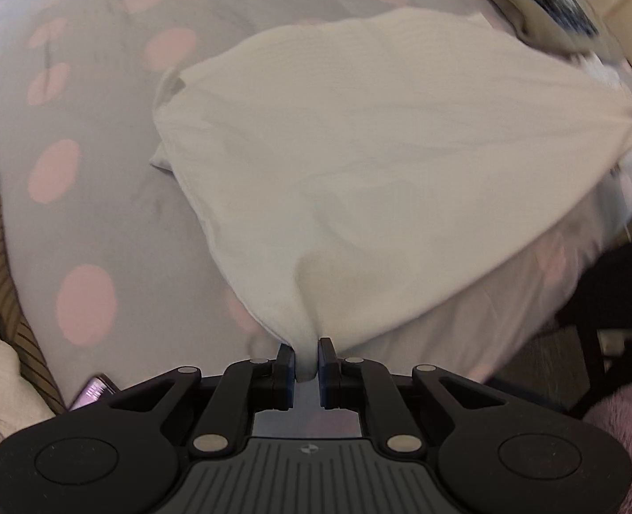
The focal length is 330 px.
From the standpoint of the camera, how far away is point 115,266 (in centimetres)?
25.7

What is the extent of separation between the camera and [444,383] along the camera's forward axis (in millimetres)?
88

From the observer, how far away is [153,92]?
28.9 centimetres

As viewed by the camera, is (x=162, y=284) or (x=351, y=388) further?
(x=162, y=284)

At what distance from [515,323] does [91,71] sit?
56.8 centimetres

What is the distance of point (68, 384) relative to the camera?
232 mm

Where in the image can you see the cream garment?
(373, 172)

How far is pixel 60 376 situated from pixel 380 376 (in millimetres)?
309

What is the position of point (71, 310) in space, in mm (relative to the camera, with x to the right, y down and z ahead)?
(-227, 48, 243)

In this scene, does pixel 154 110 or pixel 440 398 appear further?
pixel 154 110

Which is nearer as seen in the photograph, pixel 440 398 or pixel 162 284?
pixel 440 398

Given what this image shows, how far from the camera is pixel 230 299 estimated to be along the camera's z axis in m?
0.27

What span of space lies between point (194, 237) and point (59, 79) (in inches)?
12.09

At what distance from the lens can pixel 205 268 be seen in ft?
0.88

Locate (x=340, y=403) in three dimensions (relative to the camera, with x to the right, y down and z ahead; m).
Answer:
(0.008, 0.046, 0.098)

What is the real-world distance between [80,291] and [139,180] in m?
0.12

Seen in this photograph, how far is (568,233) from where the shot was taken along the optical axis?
33.3cm

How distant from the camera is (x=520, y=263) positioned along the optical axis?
0.31m
